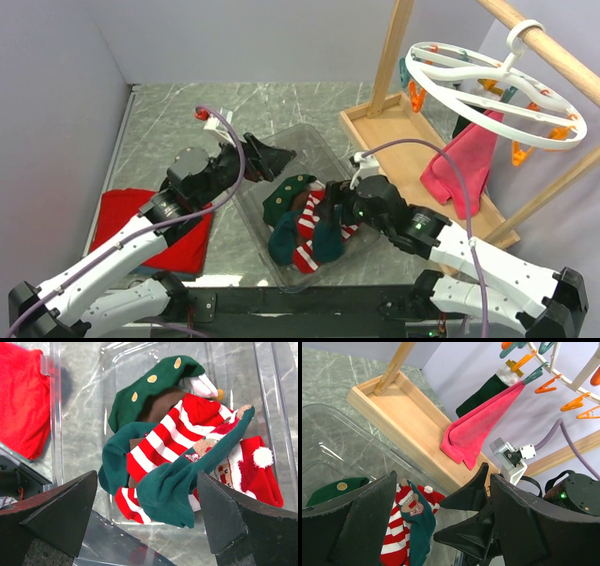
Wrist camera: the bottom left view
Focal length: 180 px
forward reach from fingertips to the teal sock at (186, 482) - 0.015 m
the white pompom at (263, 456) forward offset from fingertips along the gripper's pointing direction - 0.030 m
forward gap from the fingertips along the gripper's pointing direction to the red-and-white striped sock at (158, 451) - 0.080 m
